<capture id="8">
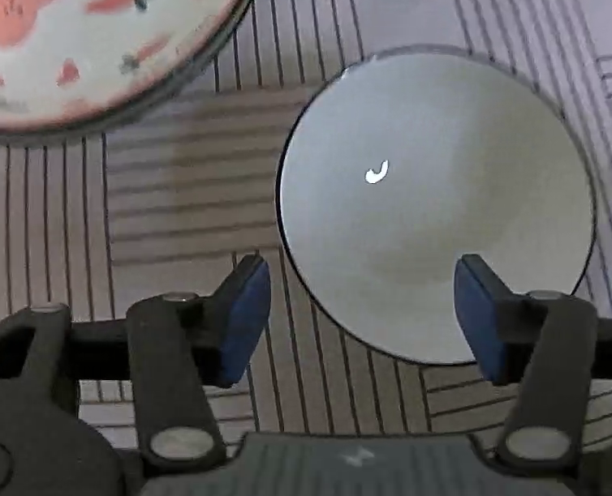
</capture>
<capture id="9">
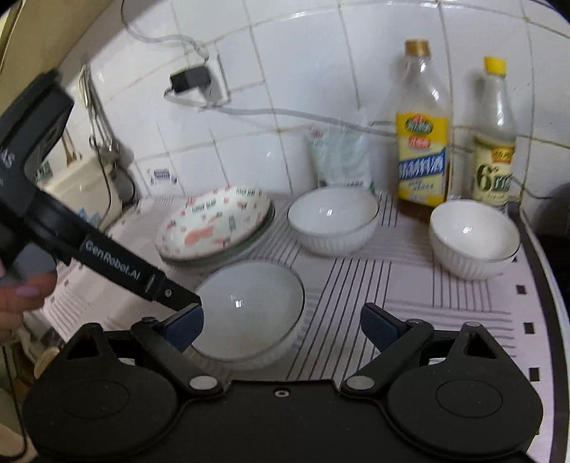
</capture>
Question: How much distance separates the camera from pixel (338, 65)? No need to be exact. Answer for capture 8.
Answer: 29 cm.

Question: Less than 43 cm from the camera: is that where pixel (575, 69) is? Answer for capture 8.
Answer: Yes.

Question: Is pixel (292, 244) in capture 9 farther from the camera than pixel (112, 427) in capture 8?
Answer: Yes.

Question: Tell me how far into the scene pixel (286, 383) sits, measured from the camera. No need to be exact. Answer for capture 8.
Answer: 26 cm.

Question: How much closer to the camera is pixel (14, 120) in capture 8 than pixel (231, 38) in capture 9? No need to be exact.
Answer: 13 cm.

